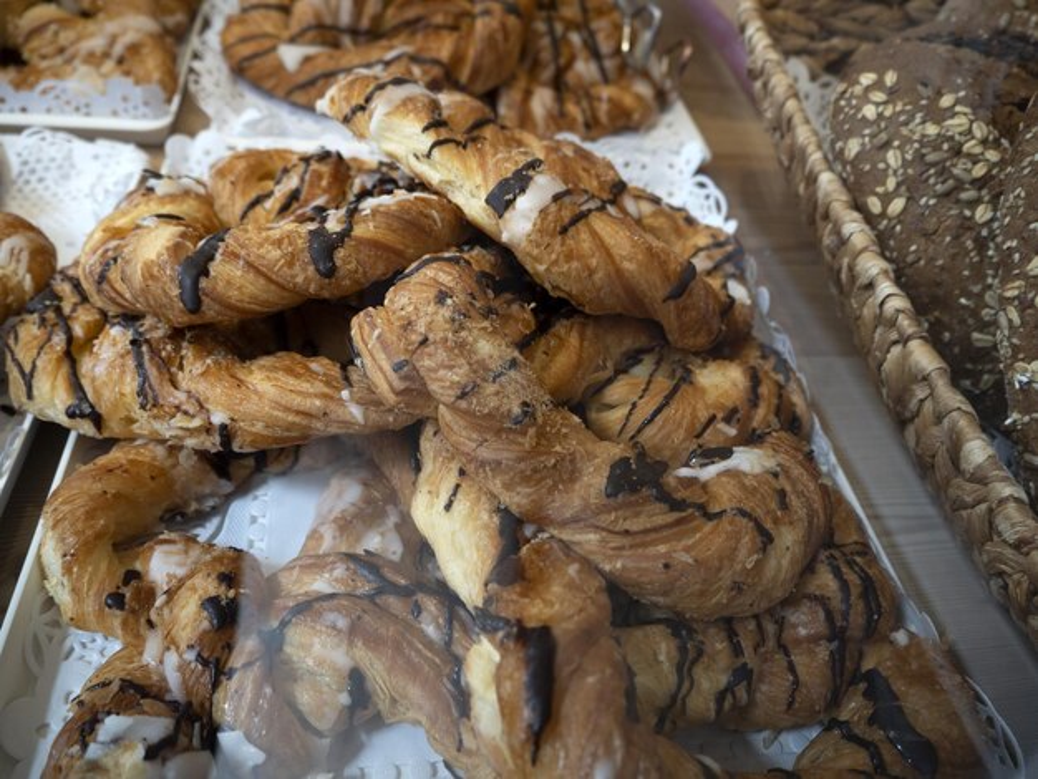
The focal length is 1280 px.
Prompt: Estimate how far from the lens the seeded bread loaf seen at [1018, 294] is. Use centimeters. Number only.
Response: 44.7

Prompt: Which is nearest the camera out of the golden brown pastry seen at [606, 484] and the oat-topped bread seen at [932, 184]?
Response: golden brown pastry

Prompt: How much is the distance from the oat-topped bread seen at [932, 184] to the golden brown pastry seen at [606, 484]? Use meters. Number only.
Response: 0.205

